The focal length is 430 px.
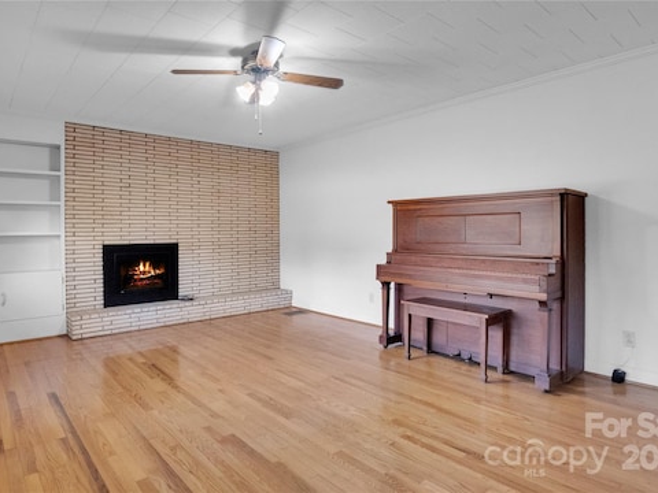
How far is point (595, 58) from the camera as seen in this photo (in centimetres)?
347

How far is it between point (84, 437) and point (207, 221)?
391cm

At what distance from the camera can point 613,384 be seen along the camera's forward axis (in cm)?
347

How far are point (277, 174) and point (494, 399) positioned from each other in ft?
15.4

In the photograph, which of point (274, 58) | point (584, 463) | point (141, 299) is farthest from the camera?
point (141, 299)

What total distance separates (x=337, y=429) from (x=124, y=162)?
4227 mm

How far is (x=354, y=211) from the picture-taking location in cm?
553

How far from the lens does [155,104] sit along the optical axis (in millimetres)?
4233

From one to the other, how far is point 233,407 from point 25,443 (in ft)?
3.97

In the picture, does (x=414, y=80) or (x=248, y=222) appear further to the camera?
(x=248, y=222)

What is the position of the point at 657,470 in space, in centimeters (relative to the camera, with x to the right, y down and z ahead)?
(160, 110, 226)

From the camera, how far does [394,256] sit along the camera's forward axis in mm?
4287

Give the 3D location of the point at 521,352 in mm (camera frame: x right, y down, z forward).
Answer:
(1542, 861, 3620)

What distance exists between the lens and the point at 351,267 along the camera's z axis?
559cm

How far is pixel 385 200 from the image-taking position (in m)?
5.16

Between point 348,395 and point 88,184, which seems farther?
point 88,184

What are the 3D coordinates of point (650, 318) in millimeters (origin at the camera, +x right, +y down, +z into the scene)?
(2361, 533, 3406)

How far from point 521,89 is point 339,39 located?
77.1 inches

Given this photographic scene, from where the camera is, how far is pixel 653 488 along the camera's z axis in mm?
2101

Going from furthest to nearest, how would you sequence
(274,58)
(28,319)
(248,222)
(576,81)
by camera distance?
(248,222)
(28,319)
(576,81)
(274,58)

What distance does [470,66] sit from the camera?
354cm

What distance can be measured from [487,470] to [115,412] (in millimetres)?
2222

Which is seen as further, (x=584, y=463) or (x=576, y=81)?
(x=576, y=81)
